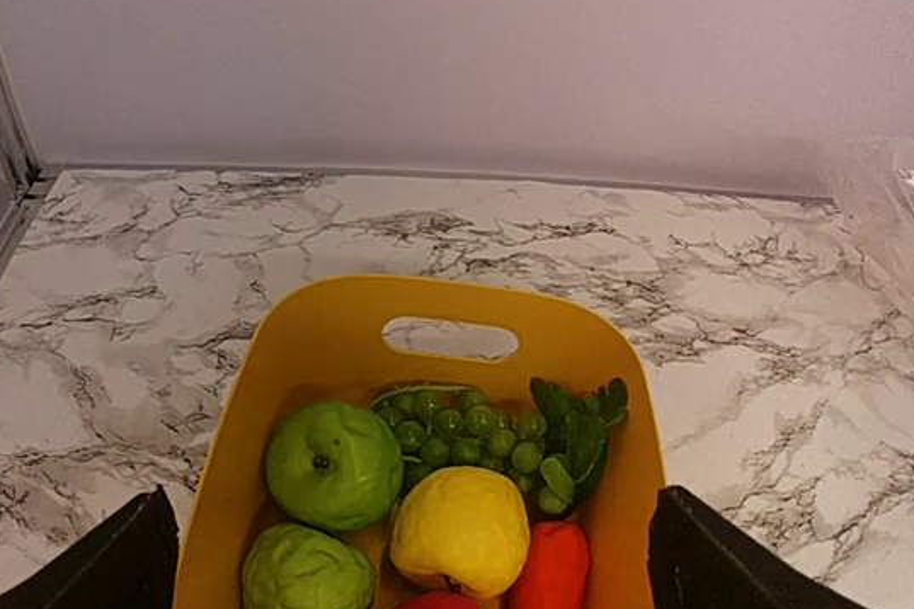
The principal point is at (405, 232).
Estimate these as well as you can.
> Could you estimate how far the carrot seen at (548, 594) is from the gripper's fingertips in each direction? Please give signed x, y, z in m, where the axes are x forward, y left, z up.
0.168, -0.076, -0.141
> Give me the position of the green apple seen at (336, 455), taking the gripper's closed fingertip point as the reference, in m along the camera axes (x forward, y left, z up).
0.187, 0.037, -0.061
